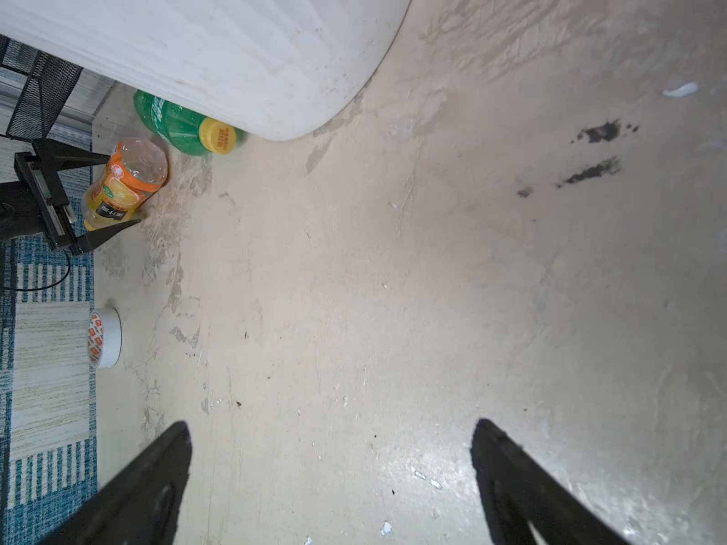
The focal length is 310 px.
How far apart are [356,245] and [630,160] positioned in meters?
0.152

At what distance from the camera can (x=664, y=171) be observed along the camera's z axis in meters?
0.150

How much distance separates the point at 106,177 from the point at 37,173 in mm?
67

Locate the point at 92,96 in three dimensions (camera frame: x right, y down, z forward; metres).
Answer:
(-0.551, -0.334, 0.561)

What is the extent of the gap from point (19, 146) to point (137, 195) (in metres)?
0.439

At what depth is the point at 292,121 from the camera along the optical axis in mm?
235

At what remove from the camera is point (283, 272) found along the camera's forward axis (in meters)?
0.269

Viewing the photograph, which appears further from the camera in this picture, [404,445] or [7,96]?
[7,96]

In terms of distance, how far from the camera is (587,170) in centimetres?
16.3

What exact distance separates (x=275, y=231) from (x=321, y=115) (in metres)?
0.102

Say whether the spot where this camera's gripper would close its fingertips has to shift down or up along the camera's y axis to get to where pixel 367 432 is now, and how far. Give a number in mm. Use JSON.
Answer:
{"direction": "down", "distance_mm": 56}

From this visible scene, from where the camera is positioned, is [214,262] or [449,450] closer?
[449,450]

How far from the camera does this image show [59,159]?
320mm

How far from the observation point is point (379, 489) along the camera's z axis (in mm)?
214

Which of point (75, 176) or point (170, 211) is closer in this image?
point (170, 211)

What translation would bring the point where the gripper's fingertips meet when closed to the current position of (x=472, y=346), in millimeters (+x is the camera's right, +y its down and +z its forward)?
(74, -9, 93)

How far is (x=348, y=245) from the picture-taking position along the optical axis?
9.24 inches

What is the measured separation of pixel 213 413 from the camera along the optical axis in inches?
12.53

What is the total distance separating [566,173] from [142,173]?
0.415 m

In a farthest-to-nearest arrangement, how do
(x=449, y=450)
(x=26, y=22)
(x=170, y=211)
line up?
(x=170, y=211)
(x=449, y=450)
(x=26, y=22)

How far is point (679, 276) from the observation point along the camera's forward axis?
0.147 meters

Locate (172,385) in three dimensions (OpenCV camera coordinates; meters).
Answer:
(-0.243, 0.134, 0.366)

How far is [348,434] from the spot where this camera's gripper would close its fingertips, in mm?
149

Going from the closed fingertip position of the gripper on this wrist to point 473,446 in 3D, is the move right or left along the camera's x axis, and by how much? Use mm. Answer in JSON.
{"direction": "right", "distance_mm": 45}

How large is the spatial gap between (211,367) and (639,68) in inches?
15.16

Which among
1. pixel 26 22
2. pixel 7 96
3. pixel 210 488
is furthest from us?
pixel 7 96

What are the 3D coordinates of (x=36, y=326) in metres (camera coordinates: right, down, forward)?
(-0.609, 0.094, 0.506)
